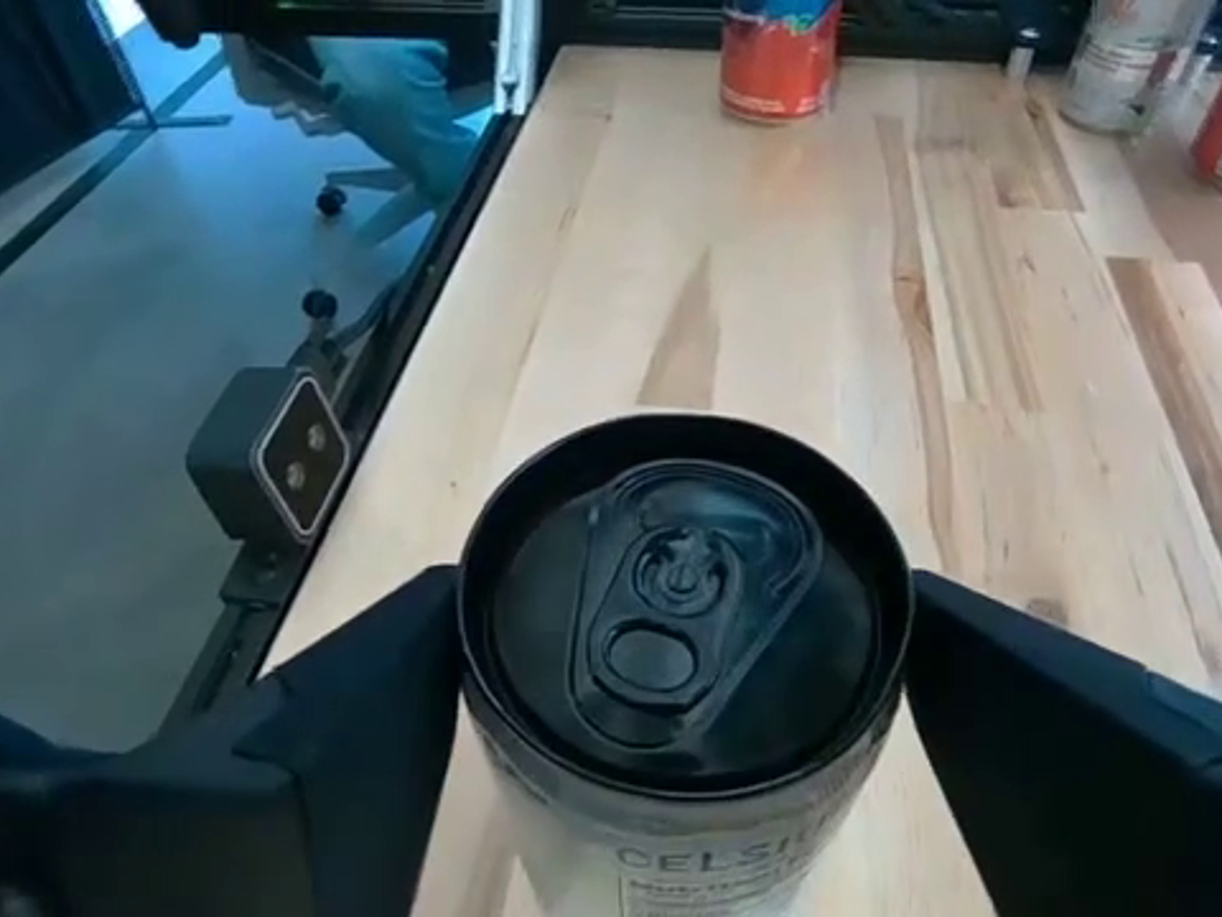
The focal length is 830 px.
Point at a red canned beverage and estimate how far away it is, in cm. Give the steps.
Pixel: (777, 52)
Edges: (721, 61), (833, 61)
Size in the image = 833 - 721 = 112 px
Actual size ~ 6.4 cm
Depth = focal length * actual size / size in the image = 830 * 6.4 / 112 = 47.4 cm
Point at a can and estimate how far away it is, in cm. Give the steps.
Pixel: (688, 576)
Edges: (467, 666), (899, 666)
Size in the image = 899 - 467 = 432 px
Actual size ~ 4.9 cm
Depth = focal length * actual size / size in the image = 830 * 4.9 / 432 = 9.4 cm
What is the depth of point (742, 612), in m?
0.097
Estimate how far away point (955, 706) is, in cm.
9.0
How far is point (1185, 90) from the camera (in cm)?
51.8
